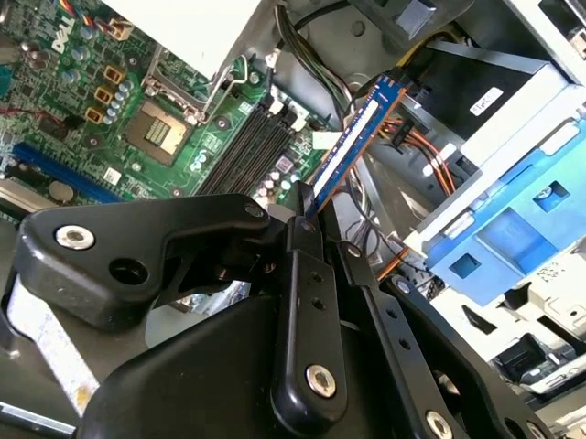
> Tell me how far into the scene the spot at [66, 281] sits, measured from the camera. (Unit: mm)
63 millimeters
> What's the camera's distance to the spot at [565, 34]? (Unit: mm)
118 millimeters
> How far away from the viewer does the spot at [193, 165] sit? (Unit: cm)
29.9 centimeters
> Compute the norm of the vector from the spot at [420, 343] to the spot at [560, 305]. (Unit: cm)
13.2 centimeters
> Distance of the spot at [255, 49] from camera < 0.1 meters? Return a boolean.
False
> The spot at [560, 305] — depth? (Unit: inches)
7.3 inches
